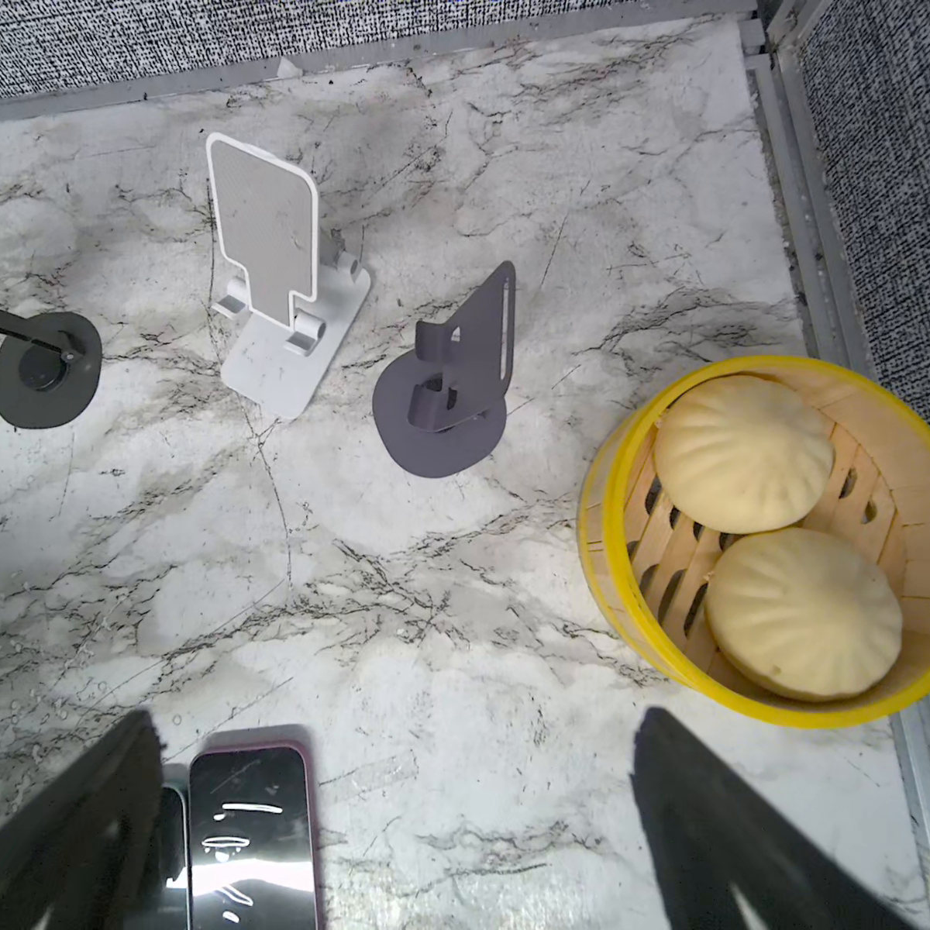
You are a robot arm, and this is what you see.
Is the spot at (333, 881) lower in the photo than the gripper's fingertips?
Yes.
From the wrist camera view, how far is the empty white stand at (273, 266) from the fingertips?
approx 24.7 centimetres
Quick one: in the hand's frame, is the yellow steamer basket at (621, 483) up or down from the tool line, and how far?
Down by 4.0 centimetres.
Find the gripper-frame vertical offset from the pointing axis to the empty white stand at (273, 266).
Up by 4.2 centimetres.
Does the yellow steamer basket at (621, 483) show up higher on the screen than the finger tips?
Yes.
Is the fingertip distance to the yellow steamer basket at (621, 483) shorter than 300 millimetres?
Yes.
